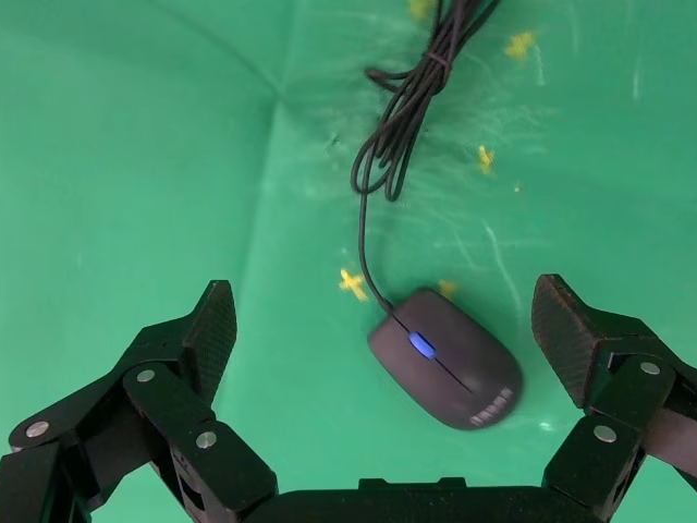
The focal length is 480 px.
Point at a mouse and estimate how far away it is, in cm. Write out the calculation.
Position in the image: (447, 357)
Opposite edges: (415, 400), (479, 326)
Size in the image = √((479 − 415)² + (400 − 326)²) = 98 px
Actual size ≈ 6.1 cm
Depth = focal length × actual size ÷ size in the image = 480 × 6.1 ÷ 98 = 29.9 cm
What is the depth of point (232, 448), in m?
0.079
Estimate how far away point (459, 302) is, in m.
0.286
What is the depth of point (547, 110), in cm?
25.0
